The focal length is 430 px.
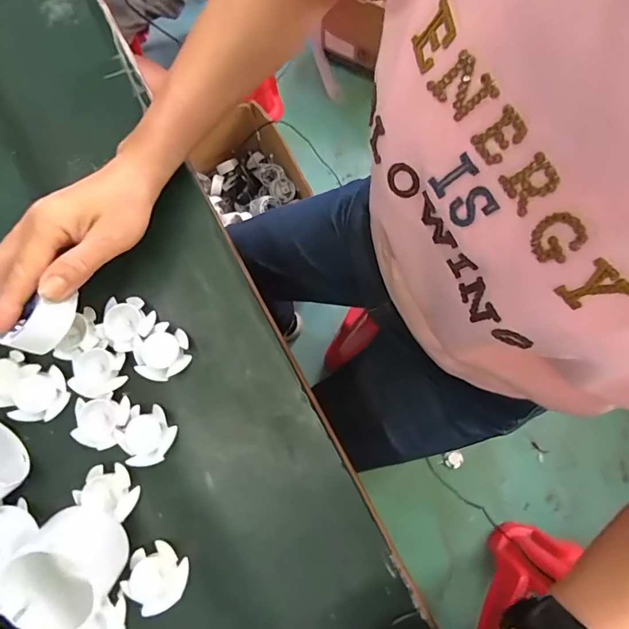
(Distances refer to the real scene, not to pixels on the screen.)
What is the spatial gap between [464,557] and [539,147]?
978 mm

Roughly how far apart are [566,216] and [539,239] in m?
0.015

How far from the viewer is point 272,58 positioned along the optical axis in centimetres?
34.9

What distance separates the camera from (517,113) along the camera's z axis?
0.194 metres

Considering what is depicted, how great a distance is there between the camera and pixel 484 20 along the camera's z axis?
0.184 m

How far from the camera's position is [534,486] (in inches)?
38.23

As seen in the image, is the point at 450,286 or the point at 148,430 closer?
the point at 450,286

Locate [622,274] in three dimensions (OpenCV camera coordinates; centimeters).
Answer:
(12.9, -1.7, 18.2)

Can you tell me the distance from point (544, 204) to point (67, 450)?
34.3cm

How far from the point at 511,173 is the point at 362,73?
108.4 centimetres

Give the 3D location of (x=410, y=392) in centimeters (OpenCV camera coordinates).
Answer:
(11.3, 9.1, 50.9)

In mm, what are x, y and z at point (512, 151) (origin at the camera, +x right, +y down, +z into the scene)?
(93, -76, 204)

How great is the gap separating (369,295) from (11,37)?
1.421ft

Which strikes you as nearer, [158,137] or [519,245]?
[519,245]

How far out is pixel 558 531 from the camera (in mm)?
919

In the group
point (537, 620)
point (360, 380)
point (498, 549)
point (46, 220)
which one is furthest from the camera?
point (498, 549)

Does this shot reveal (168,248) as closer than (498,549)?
Yes

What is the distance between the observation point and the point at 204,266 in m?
0.347

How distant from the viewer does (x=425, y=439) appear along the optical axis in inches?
20.57

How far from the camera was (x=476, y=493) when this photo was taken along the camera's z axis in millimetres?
987

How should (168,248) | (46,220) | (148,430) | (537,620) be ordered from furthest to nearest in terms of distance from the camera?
(168,248)
(148,430)
(46,220)
(537,620)

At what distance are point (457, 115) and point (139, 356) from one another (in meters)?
0.260

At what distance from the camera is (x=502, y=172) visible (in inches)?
8.33
